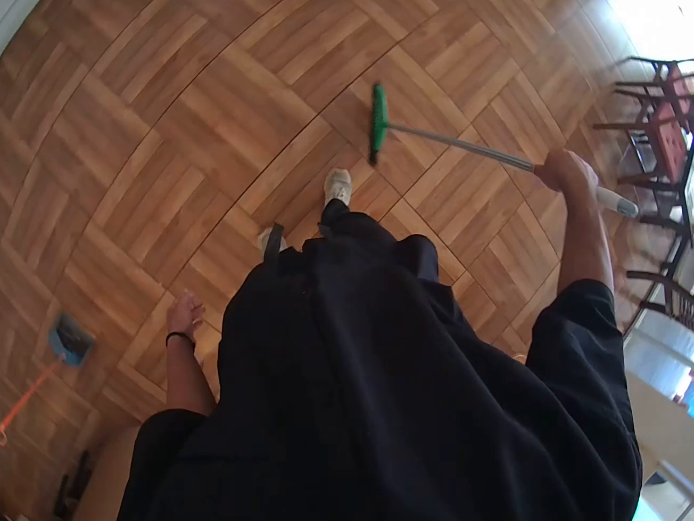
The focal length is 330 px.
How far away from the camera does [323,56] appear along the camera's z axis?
3.892 ft

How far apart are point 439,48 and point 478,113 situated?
14.33 inches

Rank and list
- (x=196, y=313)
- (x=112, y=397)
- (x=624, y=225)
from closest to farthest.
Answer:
(x=196, y=313), (x=112, y=397), (x=624, y=225)

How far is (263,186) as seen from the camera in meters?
1.272

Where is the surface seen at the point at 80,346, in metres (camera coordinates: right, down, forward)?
(-1.377, 0.451, 1.245)

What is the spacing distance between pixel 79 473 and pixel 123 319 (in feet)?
5.851

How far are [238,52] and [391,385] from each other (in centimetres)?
136.9

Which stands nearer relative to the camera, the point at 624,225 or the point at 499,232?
the point at 499,232

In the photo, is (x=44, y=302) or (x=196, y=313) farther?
(x=44, y=302)

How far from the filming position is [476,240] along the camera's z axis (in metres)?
1.569

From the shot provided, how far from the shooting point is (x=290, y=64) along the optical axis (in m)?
1.174

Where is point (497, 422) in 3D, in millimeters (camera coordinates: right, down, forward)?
(99, 105, 180)

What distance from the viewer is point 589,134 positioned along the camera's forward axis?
1.616 metres

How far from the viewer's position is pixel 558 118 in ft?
4.881

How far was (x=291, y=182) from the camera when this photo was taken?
1289 mm

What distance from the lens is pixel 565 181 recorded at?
14.07 inches

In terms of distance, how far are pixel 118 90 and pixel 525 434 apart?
1610 millimetres

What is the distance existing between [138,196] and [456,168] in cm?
142.8

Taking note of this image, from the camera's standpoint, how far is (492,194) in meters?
1.512

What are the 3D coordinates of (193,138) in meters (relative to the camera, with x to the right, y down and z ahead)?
(-0.615, -0.489, 1.157)

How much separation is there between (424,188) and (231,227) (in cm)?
85.5

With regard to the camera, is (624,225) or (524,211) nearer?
(524,211)

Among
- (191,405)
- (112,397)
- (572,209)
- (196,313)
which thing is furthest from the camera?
(112,397)
